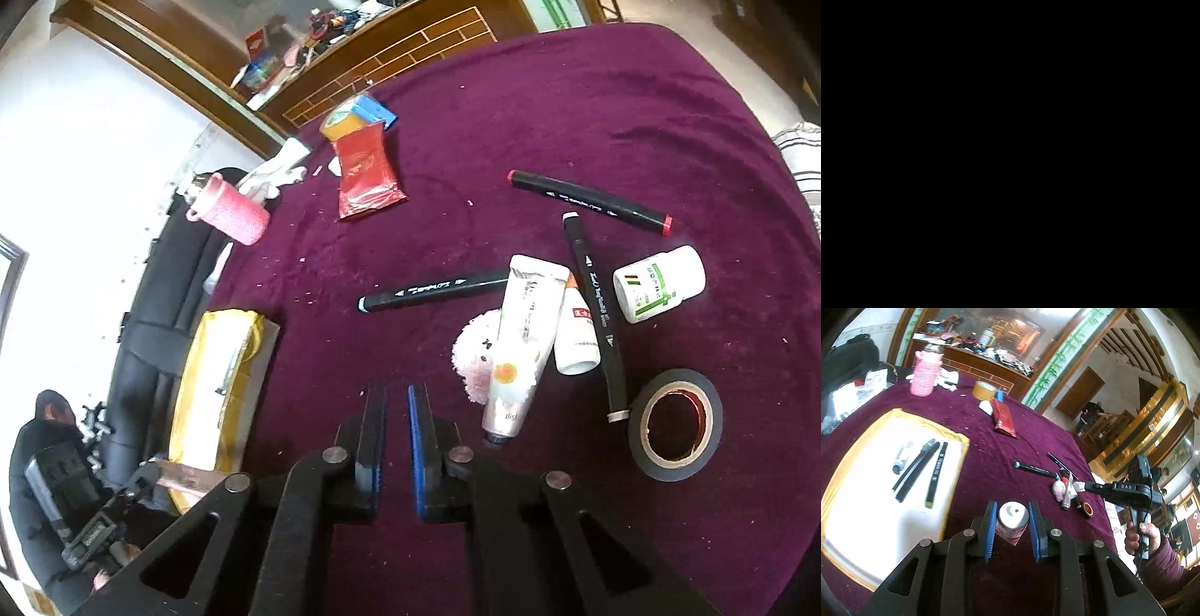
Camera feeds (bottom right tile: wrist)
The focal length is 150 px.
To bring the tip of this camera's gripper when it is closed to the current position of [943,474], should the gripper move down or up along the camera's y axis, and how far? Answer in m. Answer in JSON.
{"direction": "up", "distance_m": 0.023}

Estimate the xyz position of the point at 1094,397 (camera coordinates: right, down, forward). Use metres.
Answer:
(2.875, -2.463, 4.006)

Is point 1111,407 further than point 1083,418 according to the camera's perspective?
Yes

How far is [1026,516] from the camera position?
108 millimetres

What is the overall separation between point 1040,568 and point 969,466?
0.798 feet

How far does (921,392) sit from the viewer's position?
13.20 inches

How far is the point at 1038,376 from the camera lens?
3.547ft

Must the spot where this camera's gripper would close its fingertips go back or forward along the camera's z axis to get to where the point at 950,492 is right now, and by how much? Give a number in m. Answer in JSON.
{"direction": "forward", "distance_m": 0.084}

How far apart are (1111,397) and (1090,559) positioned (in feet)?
18.37

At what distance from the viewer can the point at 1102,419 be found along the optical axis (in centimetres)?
290.0

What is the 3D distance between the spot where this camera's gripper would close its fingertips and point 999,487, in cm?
16.8

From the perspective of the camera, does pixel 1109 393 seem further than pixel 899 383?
Yes

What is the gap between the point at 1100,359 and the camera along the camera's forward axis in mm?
2982

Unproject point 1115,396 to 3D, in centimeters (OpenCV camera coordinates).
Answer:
(361.8, -250.7, 361.4)

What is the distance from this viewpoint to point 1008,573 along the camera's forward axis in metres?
0.19

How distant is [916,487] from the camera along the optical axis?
7.72 inches

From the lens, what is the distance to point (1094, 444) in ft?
10.34

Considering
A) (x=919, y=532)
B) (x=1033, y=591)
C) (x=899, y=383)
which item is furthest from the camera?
(x=899, y=383)

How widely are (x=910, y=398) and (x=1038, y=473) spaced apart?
0.44m

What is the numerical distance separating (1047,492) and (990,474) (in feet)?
0.53

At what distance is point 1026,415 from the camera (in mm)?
640

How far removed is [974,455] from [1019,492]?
0.13 meters

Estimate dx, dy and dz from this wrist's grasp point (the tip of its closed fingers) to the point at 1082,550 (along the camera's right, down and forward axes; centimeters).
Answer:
(4.0, 1.1, -6.6)

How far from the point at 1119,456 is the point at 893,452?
2515mm

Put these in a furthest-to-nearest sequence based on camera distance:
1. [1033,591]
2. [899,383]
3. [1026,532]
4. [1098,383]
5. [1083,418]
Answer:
[1098,383] > [1083,418] > [899,383] > [1026,532] > [1033,591]

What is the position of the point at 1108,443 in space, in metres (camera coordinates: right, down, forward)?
(2.407, -0.607, 2.967)
